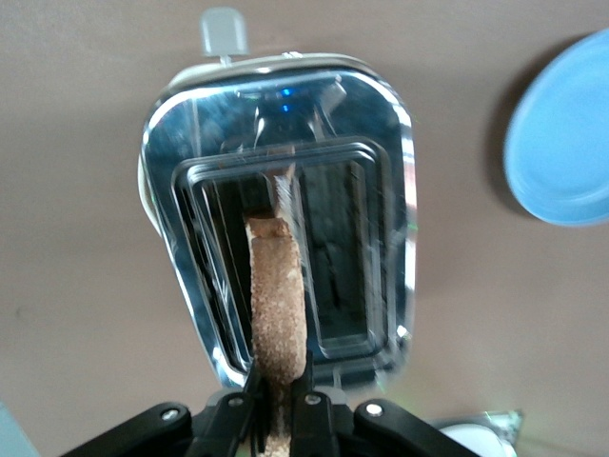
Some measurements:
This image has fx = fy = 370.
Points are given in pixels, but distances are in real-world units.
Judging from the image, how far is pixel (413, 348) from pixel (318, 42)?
16.0 in

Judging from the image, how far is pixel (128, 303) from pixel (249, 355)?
10.3 in

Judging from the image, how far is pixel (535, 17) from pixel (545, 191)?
6.9 in

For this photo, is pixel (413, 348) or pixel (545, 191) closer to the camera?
pixel (545, 191)

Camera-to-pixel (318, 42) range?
13.2 in

